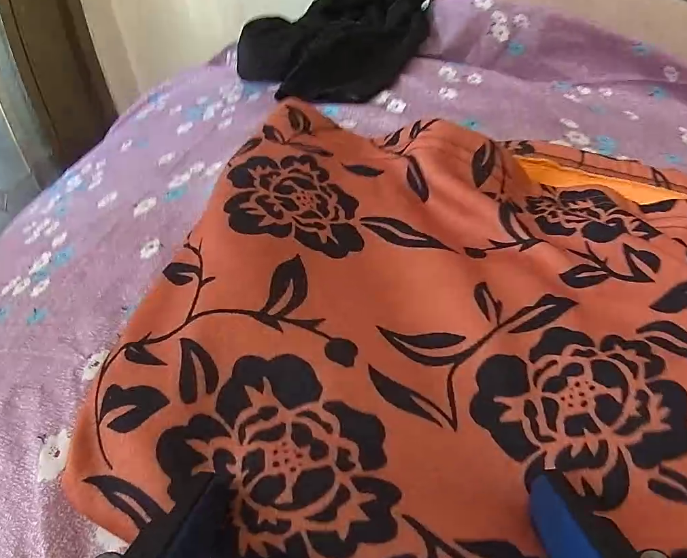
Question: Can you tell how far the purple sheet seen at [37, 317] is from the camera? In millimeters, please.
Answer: 224

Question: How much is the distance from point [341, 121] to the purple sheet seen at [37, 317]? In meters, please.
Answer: 0.307

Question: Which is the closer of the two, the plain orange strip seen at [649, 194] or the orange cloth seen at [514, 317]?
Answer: orange cloth

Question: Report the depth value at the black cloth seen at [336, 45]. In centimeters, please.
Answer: 44.9

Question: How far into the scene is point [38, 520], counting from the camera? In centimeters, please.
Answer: 11.1

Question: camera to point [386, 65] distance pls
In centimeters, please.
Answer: 46.0

